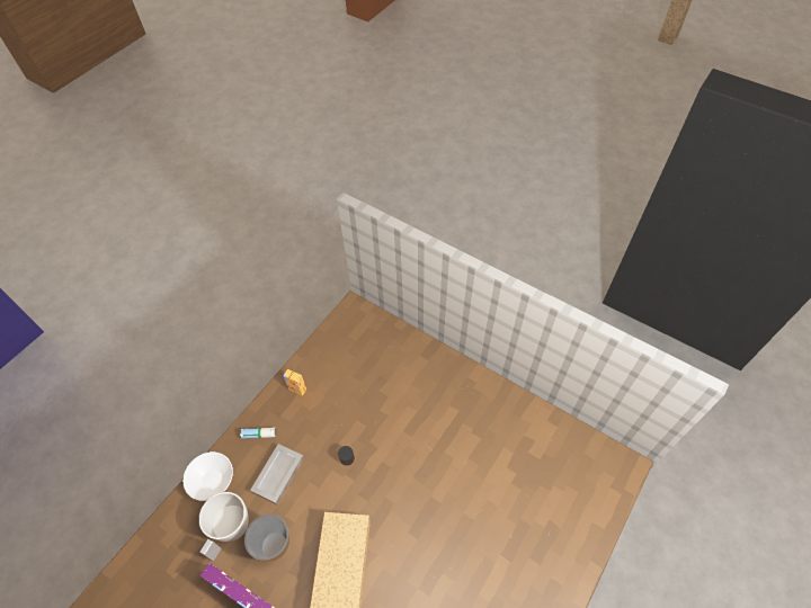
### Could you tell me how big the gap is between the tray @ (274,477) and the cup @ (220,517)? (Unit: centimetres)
2.7 cm.

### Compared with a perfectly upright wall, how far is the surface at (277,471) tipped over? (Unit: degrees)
89 deg.

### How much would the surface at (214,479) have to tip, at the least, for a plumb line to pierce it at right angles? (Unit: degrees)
1 deg.

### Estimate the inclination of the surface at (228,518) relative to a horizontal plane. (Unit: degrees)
0 deg.

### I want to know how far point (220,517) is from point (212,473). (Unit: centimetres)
8.6 cm.

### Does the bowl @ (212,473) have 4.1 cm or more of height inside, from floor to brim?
No.

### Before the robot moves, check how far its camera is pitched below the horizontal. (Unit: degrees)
56 deg.

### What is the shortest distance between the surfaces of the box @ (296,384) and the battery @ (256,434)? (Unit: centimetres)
8.3 cm.

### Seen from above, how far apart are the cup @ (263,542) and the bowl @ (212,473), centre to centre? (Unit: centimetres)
17.5 cm.

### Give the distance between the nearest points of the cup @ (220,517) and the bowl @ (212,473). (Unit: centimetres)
1.1 cm.

